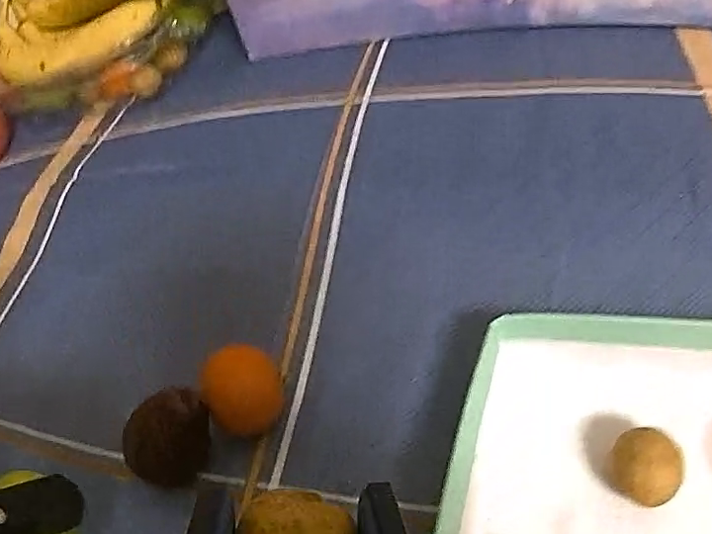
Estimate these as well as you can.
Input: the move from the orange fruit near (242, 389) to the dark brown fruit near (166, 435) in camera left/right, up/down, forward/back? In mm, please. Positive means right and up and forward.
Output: (-29, -17, -2)
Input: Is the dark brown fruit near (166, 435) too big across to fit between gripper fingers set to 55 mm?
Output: No
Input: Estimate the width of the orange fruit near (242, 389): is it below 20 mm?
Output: No
